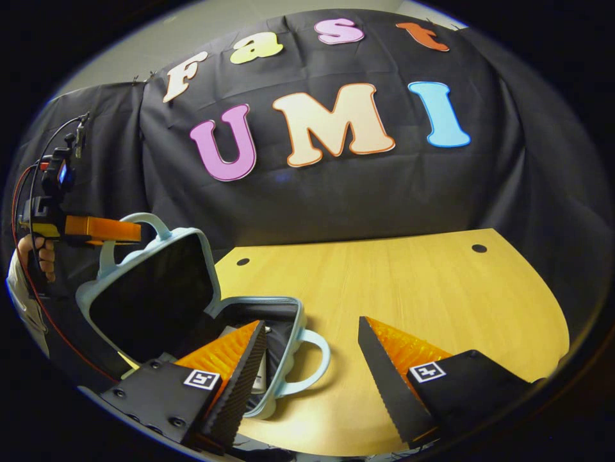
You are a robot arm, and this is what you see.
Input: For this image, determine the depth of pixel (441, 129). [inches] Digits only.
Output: 20.1
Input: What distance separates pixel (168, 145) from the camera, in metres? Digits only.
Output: 0.709
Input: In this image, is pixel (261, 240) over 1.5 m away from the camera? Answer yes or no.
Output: No
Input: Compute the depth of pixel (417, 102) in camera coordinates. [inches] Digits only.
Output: 19.5
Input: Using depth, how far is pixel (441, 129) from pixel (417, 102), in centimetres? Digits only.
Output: 13.7
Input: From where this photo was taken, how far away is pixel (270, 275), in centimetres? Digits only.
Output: 64.5
